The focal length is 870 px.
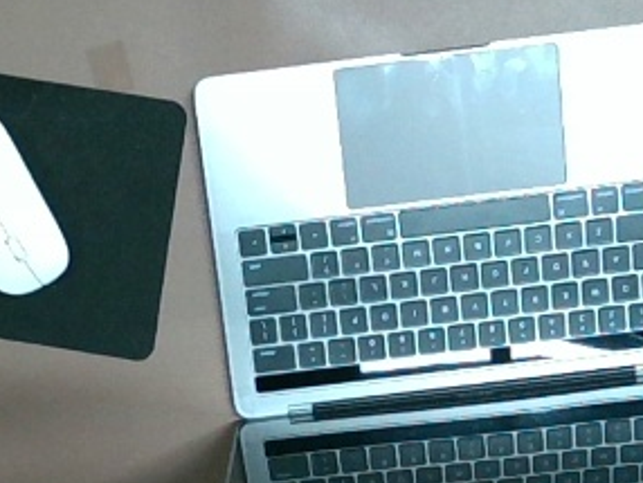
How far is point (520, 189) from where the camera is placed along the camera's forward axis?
0.55 meters

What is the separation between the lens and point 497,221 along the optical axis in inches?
21.60

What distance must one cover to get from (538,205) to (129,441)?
0.971 feet

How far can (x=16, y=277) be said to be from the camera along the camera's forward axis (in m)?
0.52

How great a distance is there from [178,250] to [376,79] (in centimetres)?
15.8

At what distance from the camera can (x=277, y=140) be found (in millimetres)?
538

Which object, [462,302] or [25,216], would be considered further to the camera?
[462,302]

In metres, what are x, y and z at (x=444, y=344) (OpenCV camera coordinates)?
(0.076, 0.065, 0.549)

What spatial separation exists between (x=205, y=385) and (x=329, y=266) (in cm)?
10.9

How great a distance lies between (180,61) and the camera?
538 millimetres

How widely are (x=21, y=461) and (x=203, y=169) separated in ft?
0.73

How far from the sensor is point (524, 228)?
55.0cm

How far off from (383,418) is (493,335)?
0.09m

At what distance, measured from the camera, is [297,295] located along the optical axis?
542 millimetres

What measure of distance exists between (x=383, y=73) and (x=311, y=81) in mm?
43

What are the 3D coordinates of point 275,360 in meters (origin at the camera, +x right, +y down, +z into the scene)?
(-0.029, 0.075, 0.543)

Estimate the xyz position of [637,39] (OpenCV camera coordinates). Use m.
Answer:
(0.187, -0.119, 0.552)

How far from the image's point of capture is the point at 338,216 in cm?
54.2

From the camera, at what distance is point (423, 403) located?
1.794 feet

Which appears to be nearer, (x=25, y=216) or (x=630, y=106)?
(x=25, y=216)
